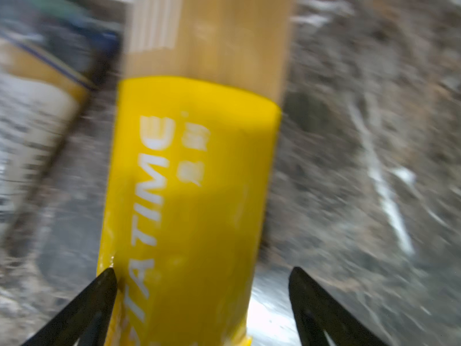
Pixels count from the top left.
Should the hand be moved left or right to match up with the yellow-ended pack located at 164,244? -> Left
